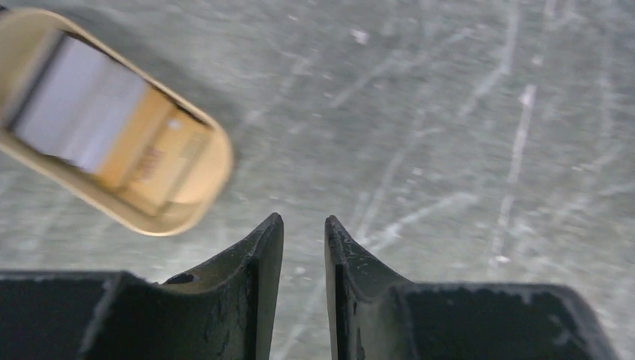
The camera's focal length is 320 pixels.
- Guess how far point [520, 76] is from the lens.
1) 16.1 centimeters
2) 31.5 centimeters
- 2) 31.5 centimeters
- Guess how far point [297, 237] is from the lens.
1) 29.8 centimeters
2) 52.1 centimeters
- 1) 29.8 centimeters
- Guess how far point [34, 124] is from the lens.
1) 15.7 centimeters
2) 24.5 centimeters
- 2) 24.5 centimeters
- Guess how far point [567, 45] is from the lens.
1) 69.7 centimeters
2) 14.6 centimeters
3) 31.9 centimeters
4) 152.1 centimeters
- 3) 31.9 centimeters
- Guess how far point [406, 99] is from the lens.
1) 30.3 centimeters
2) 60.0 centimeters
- 1) 30.3 centimeters
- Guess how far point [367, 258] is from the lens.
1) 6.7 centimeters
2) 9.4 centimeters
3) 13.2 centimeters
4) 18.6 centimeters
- 2) 9.4 centimeters
